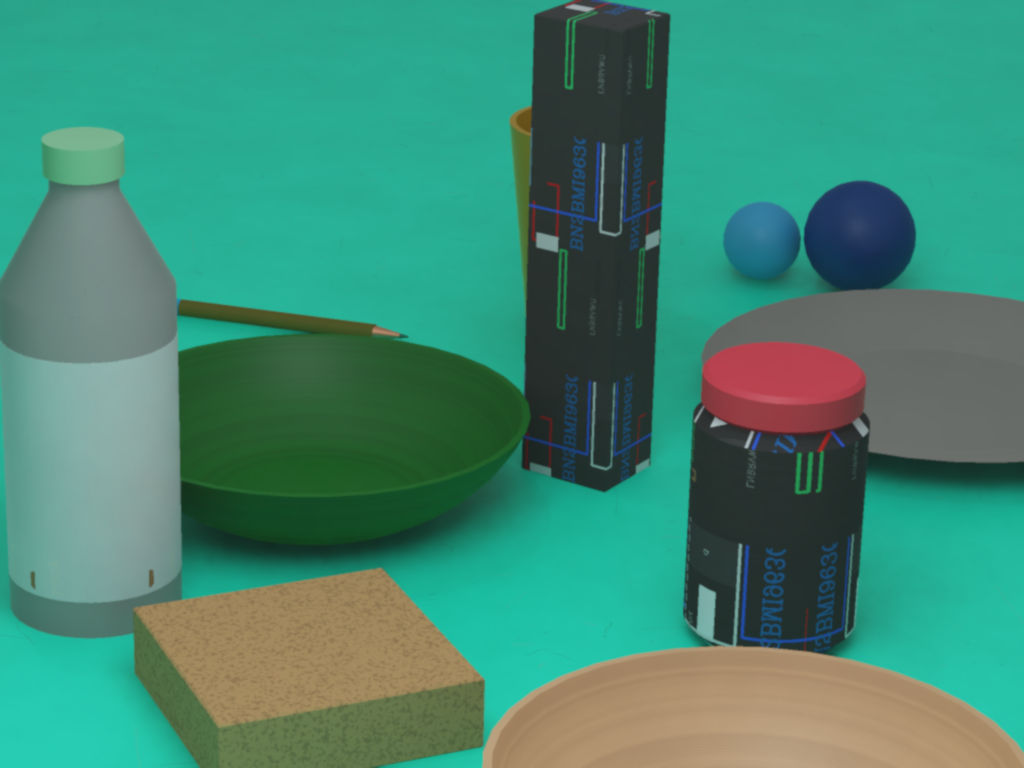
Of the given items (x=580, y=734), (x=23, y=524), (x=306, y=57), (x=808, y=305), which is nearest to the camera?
(x=580, y=734)

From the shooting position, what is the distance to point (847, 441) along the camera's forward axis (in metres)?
1.089

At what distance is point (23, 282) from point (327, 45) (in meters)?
0.872

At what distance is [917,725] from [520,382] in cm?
41.7

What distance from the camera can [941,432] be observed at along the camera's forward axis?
1.325 m

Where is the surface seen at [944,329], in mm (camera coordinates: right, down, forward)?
(209, -26, 1434)

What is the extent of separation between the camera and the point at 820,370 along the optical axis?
1.103 m

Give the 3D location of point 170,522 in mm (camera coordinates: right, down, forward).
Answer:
(-130, 53, 1128)

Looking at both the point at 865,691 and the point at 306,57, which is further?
the point at 306,57

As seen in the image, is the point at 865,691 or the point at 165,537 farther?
the point at 165,537

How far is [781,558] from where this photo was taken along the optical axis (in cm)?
109.6

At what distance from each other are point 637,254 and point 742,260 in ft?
0.907

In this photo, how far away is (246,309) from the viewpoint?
144.0 centimetres

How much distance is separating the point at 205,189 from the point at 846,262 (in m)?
0.377

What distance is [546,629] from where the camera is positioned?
1.139 m

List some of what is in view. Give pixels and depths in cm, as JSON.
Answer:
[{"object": "bowl", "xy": [337, 435], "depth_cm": 129.3}, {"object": "jar", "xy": [776, 498], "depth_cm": 108.7}]

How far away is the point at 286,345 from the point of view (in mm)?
1308

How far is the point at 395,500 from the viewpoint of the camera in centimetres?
115.8
